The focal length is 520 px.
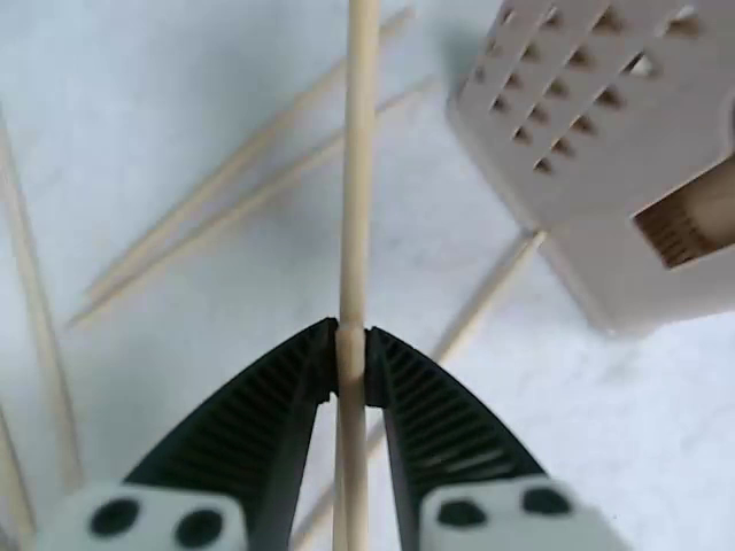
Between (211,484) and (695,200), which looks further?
(695,200)

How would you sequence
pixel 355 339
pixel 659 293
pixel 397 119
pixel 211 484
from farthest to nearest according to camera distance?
pixel 397 119 > pixel 659 293 > pixel 355 339 > pixel 211 484

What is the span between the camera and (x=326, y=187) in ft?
0.769

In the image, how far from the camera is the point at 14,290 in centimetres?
20.8

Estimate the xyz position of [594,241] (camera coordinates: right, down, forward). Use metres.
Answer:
(0.087, -0.014, 0.211)

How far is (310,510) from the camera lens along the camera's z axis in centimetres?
20.0

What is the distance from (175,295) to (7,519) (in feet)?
0.329

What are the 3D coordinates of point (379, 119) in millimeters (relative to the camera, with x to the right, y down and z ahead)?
(0, -74, 245)

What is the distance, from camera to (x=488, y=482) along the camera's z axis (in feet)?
0.272

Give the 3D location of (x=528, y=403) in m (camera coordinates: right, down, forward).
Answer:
(0.064, 0.054, 0.222)

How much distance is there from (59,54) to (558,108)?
218mm

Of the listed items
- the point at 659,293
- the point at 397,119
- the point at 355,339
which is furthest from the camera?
the point at 397,119

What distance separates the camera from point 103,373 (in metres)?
0.204

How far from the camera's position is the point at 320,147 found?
0.239 m

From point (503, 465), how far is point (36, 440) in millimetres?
188

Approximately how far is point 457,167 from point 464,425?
16.8cm

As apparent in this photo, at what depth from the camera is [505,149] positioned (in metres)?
0.226

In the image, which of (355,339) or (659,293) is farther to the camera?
(659,293)

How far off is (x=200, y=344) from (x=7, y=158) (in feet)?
0.381

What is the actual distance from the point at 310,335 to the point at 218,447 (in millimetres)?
44

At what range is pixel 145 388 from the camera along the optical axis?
20.5 cm

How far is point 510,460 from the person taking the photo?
0.290 ft

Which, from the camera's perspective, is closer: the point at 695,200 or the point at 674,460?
the point at 695,200
